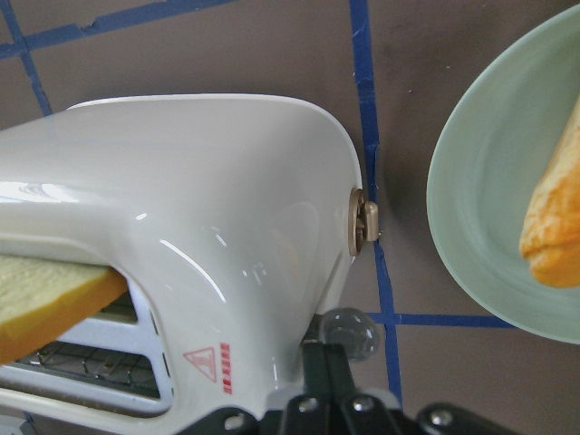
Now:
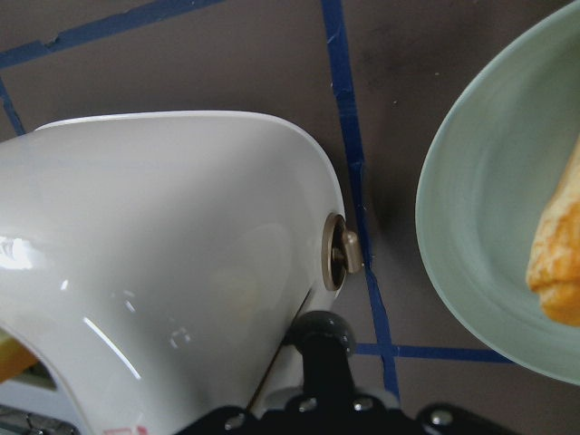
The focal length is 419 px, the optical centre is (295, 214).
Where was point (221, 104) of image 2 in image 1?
[250, 89]
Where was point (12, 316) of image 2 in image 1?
[118, 249]
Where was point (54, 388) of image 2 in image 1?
[135, 321]
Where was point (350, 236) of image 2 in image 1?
[371, 207]
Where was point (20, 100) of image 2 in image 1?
[49, 80]
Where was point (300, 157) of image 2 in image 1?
[329, 135]
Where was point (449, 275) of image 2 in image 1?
[453, 244]
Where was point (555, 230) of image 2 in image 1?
[547, 202]
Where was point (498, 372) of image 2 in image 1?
[489, 337]
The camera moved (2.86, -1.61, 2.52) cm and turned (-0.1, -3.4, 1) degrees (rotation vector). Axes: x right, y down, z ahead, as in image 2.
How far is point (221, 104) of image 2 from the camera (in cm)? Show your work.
In image 1: (250, 89)
Lens distortion: small
With the camera's turn undone = (250, 89) rotated by (0.1, 3.4, -1) degrees = (273, 89)
Disparity in x = 273 - 221 = 52 px
Pixels from centre = 273 - 295 = -22 px
Depth = (focal length × move right - pixels from centre × move ahead) / disparity = (419 × 2.86 - (-22) × 2.52) / 52 = (1198.34 - (-55.44)) / 52 = 1253.78 / 52 = 24.1 cm
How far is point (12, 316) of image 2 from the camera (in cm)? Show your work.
In image 1: (118, 249)
Lens distortion: small
With the camera's turn undone = (118, 249) rotated by (0.1, 3.4, -1) degrees = (147, 250)
Disparity in x = 147 - 12 = 135 px
Pixels from centre = 147 - 295 = -148 px
Depth = (focal length × move right - pixels from centre × move ahead) / disparity = (419 × 2.86 - (-148) × 2.52) / 135 = (1198.34 - (-372.96)) / 135 = 1571.3 / 135 = 11.6 cm
